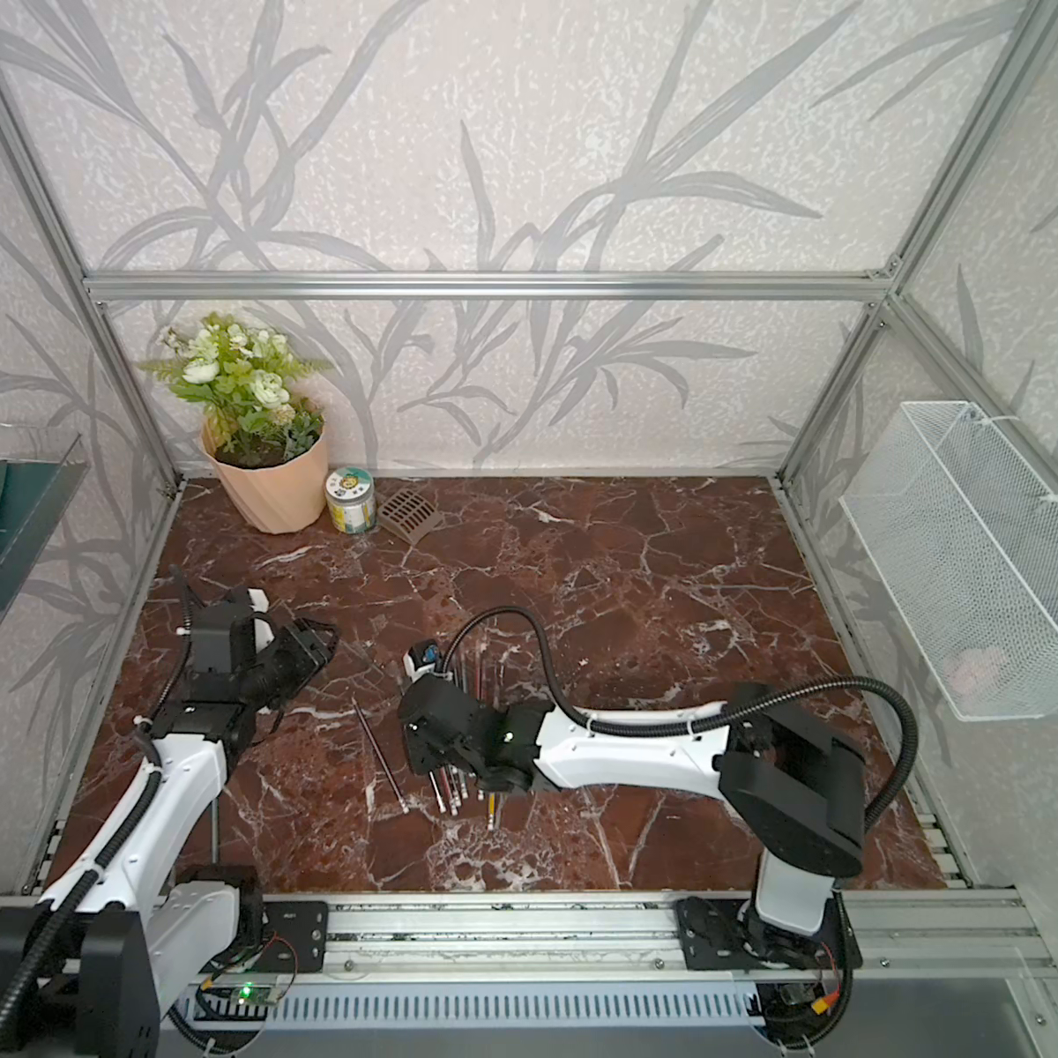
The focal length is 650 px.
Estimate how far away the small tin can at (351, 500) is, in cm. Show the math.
Edge pixels: (348, 465), (354, 535)
Real size ≈ 11.9 cm
Apparent size = √((354 − 348)² + (535 − 465)²) = 70 px
Distance from the camera = focal length × real size ÷ apparent size = 650 × 11.9 ÷ 70 = 110.5 cm
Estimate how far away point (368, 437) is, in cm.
121.3
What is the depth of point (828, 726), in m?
0.50
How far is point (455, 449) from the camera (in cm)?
123.4
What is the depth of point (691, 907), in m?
0.76
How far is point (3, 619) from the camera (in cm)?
65.3
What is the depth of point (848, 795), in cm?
47.7
